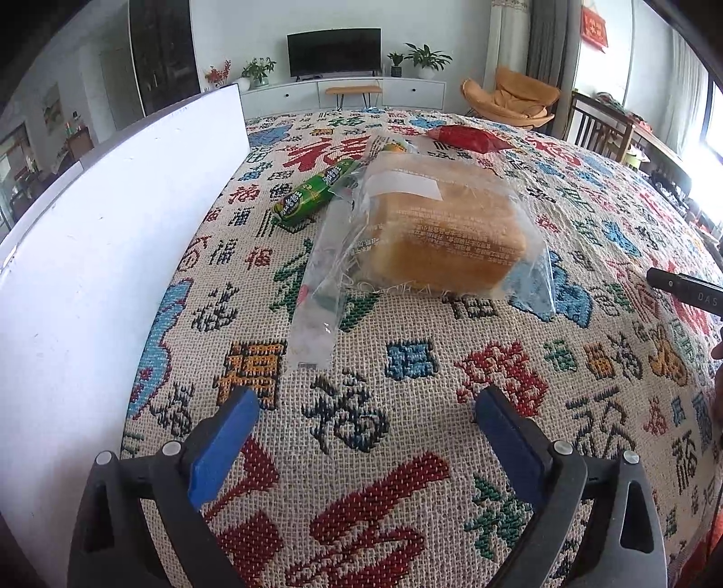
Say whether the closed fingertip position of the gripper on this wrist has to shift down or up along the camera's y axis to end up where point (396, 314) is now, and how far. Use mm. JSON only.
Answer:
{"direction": "up", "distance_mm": 33}

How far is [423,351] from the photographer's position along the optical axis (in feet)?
0.43

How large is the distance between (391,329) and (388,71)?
9.666 feet

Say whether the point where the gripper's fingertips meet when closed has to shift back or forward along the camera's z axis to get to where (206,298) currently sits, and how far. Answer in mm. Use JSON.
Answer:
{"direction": "forward", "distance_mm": 24}

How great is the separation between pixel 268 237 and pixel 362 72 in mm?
2860

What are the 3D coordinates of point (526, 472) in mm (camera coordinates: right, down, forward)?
(48, 48, 62)

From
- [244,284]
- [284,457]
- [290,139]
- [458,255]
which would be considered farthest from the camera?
[290,139]

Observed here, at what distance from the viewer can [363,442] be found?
0.350 feet

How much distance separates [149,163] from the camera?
120 mm

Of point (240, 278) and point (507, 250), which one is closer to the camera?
point (507, 250)

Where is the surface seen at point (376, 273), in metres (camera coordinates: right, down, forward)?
(0.006, -0.019, 0.138)

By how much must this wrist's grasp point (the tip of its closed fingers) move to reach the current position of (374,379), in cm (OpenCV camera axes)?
(0.5, -0.4, -0.6)

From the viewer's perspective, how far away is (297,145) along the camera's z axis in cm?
31.3

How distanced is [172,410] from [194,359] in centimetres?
3.1

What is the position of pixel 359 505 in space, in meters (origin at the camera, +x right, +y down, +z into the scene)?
(-0.002, 0.076, 0.090)

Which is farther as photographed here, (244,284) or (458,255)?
(244,284)

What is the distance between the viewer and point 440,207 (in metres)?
0.12

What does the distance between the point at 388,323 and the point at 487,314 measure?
0.06 m

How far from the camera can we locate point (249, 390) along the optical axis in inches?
4.02

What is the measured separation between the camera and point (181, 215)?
17.2cm

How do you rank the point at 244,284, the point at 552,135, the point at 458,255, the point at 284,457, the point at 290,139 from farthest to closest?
the point at 552,135 → the point at 290,139 → the point at 244,284 → the point at 458,255 → the point at 284,457

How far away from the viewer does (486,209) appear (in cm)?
12.2

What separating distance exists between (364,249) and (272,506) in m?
0.12

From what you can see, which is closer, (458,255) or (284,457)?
(284,457)

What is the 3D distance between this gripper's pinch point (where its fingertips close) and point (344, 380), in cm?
1.2

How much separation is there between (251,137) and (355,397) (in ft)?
1.43

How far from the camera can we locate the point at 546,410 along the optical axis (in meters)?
0.11
